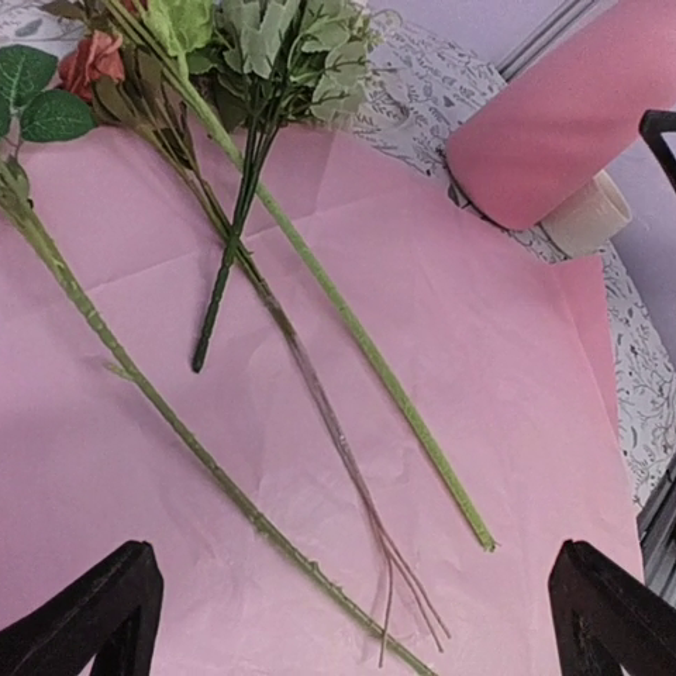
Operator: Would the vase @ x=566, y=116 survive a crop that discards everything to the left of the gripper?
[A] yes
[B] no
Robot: A
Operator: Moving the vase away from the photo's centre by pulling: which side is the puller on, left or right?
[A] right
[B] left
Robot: A
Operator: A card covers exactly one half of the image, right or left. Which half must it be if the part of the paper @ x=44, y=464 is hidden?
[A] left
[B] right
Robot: A
